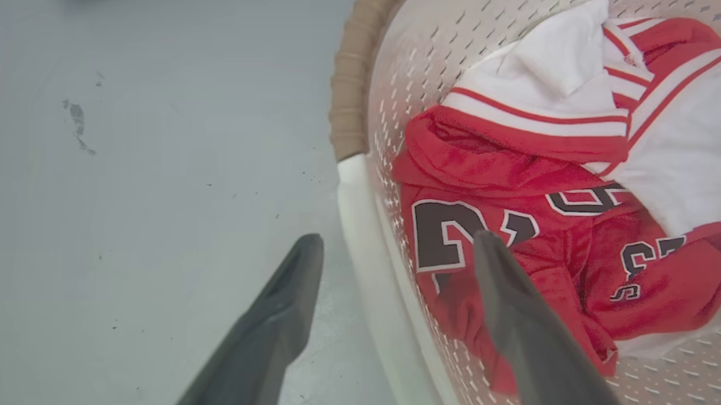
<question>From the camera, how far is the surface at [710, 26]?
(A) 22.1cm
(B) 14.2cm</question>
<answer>(A) 22.1cm</answer>
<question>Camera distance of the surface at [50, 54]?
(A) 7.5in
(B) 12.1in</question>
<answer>(B) 12.1in</answer>
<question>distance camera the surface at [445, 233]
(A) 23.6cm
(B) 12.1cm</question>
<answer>(A) 23.6cm</answer>
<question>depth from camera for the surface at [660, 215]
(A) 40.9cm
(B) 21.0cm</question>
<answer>(B) 21.0cm</answer>
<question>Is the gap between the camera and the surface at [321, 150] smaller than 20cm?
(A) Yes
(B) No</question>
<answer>(B) No</answer>
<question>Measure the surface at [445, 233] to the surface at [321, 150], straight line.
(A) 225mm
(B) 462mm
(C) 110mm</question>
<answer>(C) 110mm</answer>
